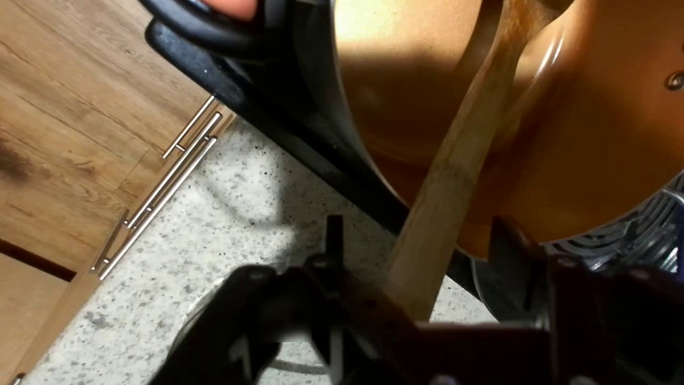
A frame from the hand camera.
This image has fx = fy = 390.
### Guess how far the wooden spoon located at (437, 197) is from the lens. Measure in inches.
6.6 inches

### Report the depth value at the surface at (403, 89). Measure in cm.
29.2 centimetres

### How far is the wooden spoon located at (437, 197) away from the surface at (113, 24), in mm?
1154 millimetres

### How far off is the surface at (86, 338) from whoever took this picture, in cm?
36.1 centimetres

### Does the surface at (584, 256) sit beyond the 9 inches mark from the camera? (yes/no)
yes

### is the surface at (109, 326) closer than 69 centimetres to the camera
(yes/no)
yes

